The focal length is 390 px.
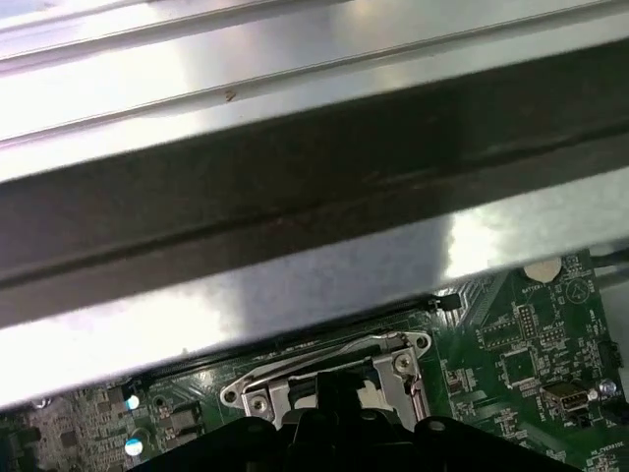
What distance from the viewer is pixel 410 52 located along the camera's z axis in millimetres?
204

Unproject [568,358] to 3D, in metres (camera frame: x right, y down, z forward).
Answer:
(0.129, 0.059, 0.194)

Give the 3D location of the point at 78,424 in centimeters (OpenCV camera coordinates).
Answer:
(-10.7, 8.4, 17.6)

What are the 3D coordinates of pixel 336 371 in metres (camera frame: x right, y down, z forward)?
(0.011, 0.061, 0.182)

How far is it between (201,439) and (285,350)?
8.3 centimetres

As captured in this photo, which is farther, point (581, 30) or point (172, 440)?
point (581, 30)

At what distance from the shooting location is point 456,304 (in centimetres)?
17.4

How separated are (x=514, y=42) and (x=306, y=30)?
4.29 inches

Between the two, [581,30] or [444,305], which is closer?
[444,305]

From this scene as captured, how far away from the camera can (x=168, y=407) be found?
17.9cm

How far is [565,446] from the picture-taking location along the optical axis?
7.63 inches

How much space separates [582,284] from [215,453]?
0.19 m

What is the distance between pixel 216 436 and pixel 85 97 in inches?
7.08

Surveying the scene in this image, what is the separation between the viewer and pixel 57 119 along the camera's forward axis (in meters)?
0.19

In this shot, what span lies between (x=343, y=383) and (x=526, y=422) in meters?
0.12

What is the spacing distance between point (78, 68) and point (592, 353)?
0.978ft

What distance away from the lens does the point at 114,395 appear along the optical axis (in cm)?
16.0

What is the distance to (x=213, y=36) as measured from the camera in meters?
0.20

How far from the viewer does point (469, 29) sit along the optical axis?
0.20m

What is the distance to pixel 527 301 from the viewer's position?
0.19 metres

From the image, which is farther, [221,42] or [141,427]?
[221,42]
